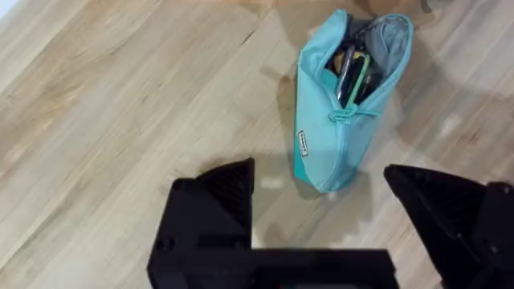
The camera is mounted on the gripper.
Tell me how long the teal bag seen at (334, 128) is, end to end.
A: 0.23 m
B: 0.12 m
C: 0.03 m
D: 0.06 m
A

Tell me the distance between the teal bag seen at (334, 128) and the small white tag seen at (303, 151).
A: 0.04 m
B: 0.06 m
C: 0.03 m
B

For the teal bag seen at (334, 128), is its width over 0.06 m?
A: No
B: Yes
B

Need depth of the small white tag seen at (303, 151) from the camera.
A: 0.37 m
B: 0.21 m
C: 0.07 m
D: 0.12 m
A

